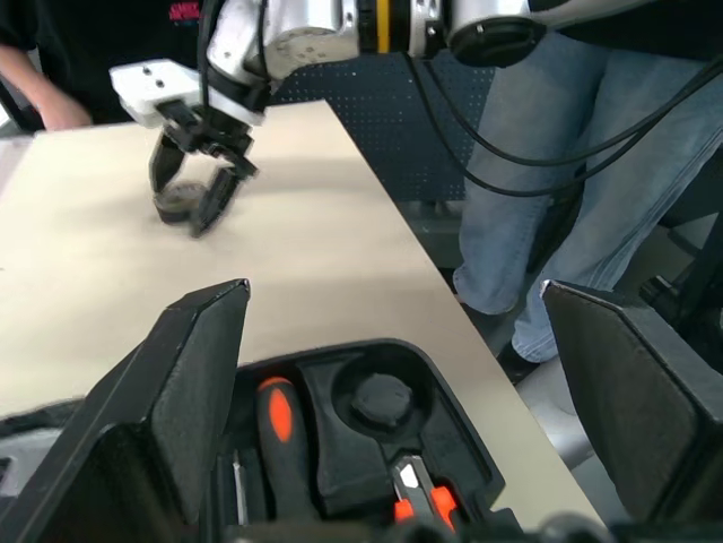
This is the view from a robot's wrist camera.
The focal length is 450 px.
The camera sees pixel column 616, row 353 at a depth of 7.5 centimetres.
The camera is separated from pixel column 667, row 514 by 6.4 centimetres.
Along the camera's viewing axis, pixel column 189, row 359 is 6.9 centimetres out.
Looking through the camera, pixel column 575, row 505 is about 21.9 centimetres away.
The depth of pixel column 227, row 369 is 8.7 centimetres.
